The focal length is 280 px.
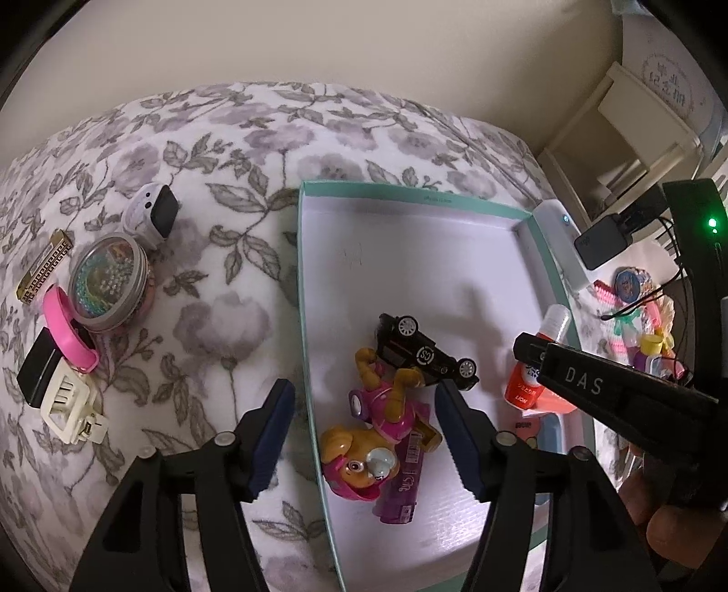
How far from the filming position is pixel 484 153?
307mm

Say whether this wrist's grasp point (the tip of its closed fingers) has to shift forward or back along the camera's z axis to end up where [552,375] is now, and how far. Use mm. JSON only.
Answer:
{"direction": "back", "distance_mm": 38}

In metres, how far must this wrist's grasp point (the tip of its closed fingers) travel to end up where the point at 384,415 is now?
0.022

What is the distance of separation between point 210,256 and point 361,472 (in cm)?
17.0

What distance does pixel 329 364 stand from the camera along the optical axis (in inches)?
6.67

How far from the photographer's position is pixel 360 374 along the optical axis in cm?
15.5

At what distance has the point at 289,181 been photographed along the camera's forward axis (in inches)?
8.47

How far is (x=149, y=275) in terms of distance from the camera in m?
0.150

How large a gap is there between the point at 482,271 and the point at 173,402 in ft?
0.840

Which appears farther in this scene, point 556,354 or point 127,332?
point 127,332

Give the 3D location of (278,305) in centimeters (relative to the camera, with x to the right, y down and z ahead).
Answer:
(-5.5, -0.5, 17.7)

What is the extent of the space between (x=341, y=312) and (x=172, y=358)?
11.7 cm

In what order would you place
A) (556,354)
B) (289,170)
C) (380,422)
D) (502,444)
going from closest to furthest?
(502,444) < (556,354) < (380,422) < (289,170)

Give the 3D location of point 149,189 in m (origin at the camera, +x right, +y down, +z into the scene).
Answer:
(-0.180, -0.104, 0.167)

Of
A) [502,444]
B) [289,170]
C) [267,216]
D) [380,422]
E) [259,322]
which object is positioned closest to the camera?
[502,444]

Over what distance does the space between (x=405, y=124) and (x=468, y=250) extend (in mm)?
196

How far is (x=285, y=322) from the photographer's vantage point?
174 mm

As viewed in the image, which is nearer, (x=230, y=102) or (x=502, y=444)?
(x=502, y=444)

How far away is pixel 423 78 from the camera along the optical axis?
305mm

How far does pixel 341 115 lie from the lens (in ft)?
0.883

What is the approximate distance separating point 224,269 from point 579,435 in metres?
0.330

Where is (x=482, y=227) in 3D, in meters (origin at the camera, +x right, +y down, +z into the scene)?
(0.118, -0.084, 0.248)

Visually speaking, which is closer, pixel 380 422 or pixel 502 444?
pixel 502 444

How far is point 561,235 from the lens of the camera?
0.258 meters

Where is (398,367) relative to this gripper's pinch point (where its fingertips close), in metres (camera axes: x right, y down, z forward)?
(0.022, -0.002, 0.033)

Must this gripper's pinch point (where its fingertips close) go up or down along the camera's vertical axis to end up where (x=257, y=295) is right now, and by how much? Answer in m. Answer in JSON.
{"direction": "up", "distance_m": 0.047}

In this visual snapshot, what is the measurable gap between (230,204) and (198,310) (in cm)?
9.2
